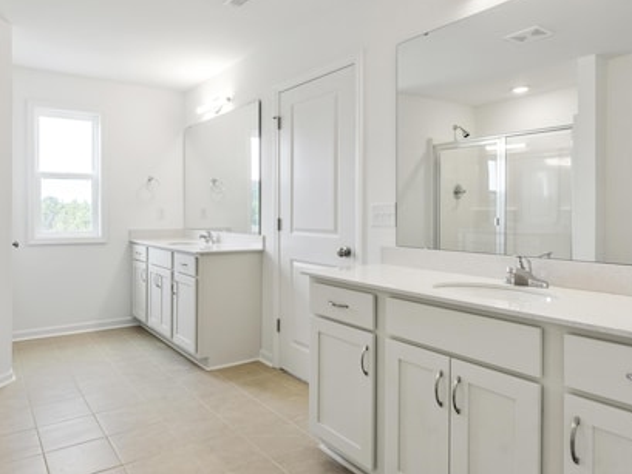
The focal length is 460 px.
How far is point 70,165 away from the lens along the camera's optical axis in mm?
4082

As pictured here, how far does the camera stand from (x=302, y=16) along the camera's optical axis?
2.96m

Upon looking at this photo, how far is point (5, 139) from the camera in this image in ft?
9.05

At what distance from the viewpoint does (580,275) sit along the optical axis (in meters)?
1.92

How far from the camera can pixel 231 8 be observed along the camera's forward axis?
2.80 meters

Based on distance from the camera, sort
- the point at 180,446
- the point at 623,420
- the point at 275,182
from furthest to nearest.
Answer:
the point at 275,182 → the point at 180,446 → the point at 623,420

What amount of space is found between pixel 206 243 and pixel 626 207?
3.21m

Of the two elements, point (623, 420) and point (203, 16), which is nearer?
point (623, 420)

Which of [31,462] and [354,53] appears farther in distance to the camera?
[354,53]

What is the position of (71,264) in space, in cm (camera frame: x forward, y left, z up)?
(409, 233, -27)

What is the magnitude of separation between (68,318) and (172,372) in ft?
5.15

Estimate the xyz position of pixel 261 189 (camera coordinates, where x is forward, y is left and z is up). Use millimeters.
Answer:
(3553, 438, 379)

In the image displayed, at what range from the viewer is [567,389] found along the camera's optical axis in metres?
1.41

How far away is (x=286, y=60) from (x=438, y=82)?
1.35m

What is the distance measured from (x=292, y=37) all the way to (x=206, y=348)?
233 cm

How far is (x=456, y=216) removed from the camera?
2298mm

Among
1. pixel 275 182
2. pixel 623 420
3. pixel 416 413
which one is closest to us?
pixel 623 420

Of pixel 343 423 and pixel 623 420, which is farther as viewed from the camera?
pixel 343 423

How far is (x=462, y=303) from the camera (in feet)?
5.21

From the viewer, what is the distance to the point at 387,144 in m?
2.58

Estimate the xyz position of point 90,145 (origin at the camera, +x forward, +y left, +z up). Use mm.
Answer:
(4205, 2229, 899)

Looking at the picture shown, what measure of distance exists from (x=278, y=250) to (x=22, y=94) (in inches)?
109

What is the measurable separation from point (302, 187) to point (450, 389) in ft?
6.07
